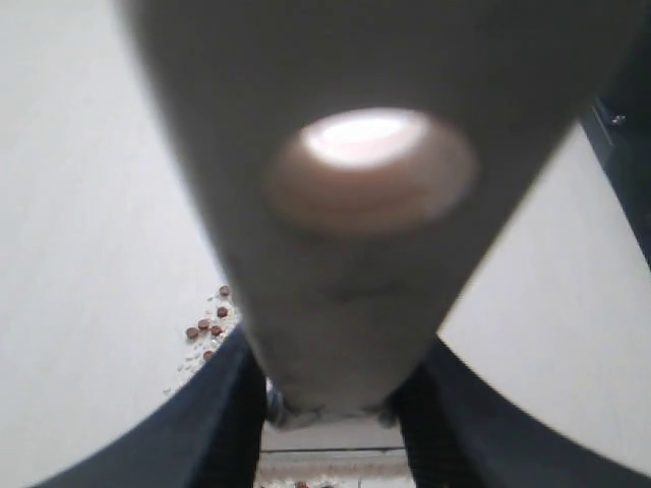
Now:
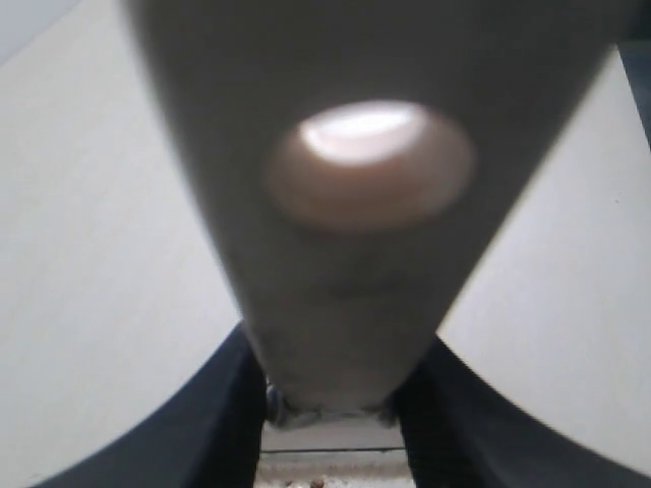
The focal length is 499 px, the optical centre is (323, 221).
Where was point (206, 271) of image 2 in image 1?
[142, 275]
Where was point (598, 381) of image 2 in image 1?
[539, 306]
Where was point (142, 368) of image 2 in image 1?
[89, 384]
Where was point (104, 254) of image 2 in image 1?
[31, 278]
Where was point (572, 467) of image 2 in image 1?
on the gripper
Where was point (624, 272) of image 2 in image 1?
[551, 198]
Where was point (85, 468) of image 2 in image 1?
on the gripper
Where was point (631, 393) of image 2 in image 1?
[571, 311]
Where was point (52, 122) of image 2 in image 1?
out of view
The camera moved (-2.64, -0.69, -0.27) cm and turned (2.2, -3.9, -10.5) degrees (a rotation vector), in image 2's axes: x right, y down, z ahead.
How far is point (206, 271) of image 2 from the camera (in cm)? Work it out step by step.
Match in image 1: (142, 275)
Lens distortion: small
Corrected for the turn = (142, 275) rotated by (-2.2, 3.9, 10.5) degrees = (170, 263)
Parallax in x = 170 - 206 = -36 px
Pixels from centre = 170 - 323 = -153 px
Depth = (focal length × move right - pixels from centre × move ahead) / parallax = (499 × (-2.64) - (-153) × (-0.27)) / (-36) = (-1317.36 - 41.31) / (-36) = -1358.67 / (-36) = 37.7 cm
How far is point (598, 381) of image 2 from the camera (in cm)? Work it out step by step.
Match in image 1: (539, 306)
Lens distortion: small
Corrected for the turn = (539, 306) rotated by (-2.2, 3.9, 10.5) degrees = (561, 372)
Parallax in x = 561 - 598 = -37 px
Pixels from centre = 561 - 323 = 238 px
Depth = (focal length × move right - pixels from centre × move ahead) / parallax = (499 × (-2.64) - 238 × (-0.27)) / (-37) = (-1317.36 - (-64.26)) / (-37) = -1253.1 / (-37) = 33.9 cm
